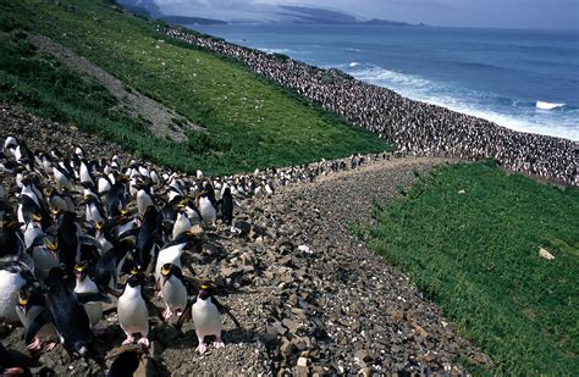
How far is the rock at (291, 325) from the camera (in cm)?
786.9
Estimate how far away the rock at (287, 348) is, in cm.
711.3
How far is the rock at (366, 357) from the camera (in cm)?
821.9
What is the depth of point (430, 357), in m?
9.58
